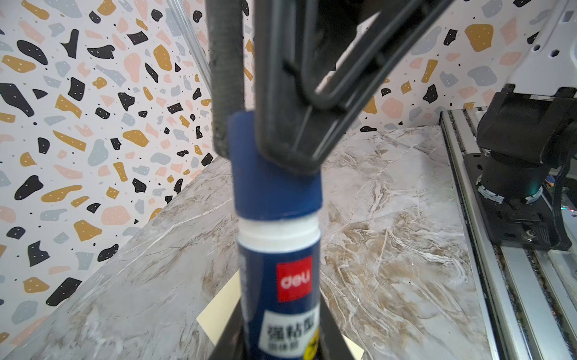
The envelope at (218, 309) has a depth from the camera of 12.5 inches.
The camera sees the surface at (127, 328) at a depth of 13.4 inches.
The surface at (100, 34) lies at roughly 19.5 inches from the camera.
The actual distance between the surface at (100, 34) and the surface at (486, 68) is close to 36.7 inches.
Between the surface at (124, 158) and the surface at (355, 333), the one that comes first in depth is the surface at (355, 333).
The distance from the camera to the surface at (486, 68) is 18.9 inches.
